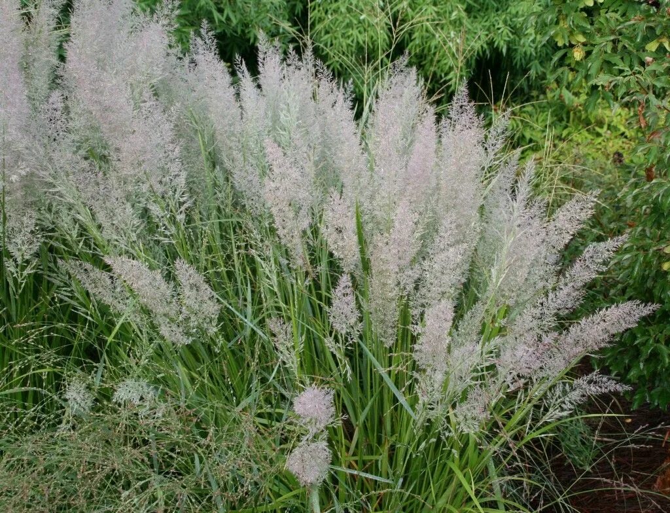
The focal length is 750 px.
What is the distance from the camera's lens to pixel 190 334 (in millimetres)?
2625

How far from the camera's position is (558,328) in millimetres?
3471

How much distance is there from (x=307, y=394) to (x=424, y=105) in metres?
1.85

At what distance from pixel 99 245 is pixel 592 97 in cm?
230

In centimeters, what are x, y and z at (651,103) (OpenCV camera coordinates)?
(130, -63, 308)

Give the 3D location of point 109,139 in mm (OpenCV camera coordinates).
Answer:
(-835, -432, 2779)

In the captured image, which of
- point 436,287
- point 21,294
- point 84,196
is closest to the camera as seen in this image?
point 436,287

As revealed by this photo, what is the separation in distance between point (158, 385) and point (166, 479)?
1.12ft

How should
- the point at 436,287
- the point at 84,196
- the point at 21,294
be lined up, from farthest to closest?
the point at 21,294, the point at 84,196, the point at 436,287

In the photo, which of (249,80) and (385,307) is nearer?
(385,307)

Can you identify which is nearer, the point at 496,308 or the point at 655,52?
the point at 496,308

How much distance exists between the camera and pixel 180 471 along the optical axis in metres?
2.40

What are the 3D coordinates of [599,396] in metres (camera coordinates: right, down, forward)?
(1.32, 0.70, 3.74)

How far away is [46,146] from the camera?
2.95 meters

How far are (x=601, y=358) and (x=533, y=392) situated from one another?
176cm

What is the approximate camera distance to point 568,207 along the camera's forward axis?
2.31 meters

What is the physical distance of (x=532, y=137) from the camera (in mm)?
9133

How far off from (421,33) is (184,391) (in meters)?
6.78

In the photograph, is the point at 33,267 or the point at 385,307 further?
the point at 33,267

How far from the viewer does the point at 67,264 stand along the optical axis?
2.62m

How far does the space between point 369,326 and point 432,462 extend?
0.46 metres

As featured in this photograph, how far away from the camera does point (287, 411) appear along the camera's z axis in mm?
2402

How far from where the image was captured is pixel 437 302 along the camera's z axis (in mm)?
2121
